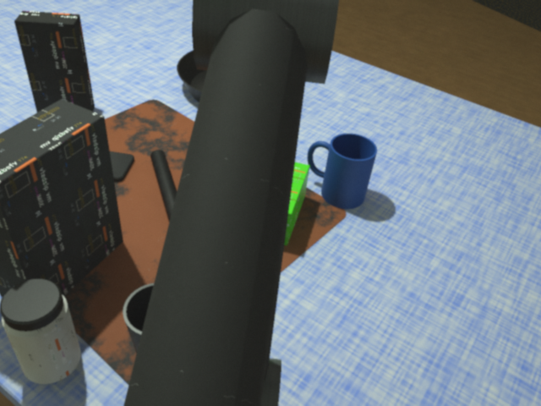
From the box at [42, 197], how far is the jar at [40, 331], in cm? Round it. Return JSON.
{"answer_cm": 14}
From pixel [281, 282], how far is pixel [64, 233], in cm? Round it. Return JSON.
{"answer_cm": 28}
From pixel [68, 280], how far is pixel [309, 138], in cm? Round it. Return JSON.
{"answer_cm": 51}
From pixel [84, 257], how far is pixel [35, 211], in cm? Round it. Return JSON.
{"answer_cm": 13}
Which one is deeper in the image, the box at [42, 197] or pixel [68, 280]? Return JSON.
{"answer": "pixel [68, 280]"}
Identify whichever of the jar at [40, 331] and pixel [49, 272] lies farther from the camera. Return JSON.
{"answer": "pixel [49, 272]"}
